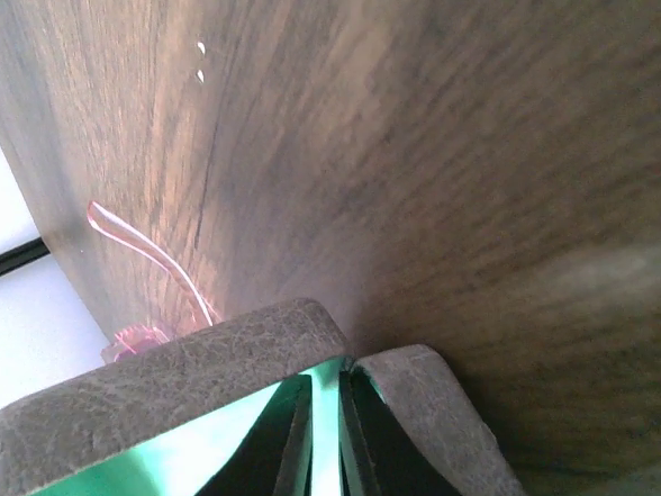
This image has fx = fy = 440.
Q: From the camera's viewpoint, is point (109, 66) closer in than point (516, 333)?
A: nope
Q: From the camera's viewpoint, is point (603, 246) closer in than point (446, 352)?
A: yep
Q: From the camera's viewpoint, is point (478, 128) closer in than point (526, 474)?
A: yep
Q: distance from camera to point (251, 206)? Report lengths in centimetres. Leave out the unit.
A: 12
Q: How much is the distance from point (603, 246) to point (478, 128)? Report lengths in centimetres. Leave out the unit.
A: 2
